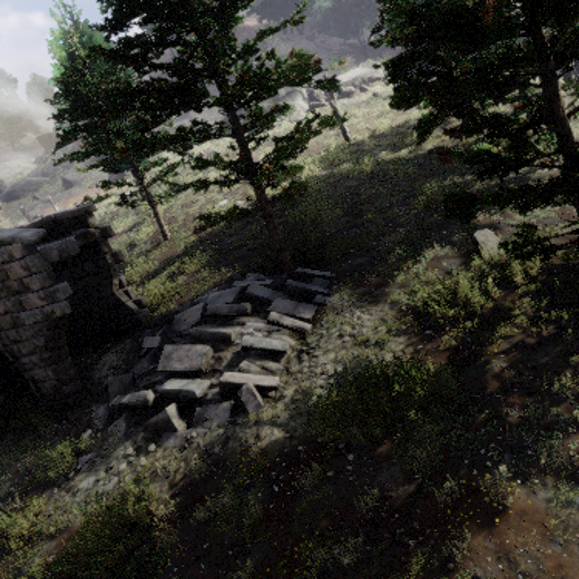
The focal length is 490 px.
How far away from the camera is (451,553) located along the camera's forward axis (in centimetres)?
647

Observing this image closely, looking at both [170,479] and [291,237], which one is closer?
[170,479]

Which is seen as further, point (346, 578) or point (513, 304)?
point (513, 304)

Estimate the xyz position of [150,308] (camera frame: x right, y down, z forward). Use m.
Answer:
(-4.59, 0.52, 17.75)

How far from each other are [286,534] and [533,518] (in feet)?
11.9

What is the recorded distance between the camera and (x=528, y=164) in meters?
7.28

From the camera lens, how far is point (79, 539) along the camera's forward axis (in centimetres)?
1018

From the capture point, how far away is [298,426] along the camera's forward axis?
32.4 feet

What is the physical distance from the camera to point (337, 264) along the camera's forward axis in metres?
14.9

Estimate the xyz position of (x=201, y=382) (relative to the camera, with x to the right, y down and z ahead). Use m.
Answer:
(-1.92, 2.04, 11.98)

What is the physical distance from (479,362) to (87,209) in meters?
12.4

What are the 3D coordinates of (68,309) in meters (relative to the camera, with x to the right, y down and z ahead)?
(-5.40, 0.40, 13.33)

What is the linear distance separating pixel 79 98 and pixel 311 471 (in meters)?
18.6

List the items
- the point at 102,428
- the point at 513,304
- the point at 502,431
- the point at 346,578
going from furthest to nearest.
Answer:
the point at 102,428
the point at 513,304
the point at 502,431
the point at 346,578

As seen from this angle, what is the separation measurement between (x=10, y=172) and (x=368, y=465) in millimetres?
86762

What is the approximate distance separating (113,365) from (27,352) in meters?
2.14

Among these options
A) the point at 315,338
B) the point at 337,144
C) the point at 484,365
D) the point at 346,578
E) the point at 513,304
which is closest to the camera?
the point at 346,578

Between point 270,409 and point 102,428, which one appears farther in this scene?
point 102,428

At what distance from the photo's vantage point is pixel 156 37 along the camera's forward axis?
13259 mm

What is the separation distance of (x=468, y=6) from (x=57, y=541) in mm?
12023

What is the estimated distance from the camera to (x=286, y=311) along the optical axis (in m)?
13.1

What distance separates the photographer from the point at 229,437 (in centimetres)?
1053

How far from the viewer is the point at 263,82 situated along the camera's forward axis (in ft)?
41.4
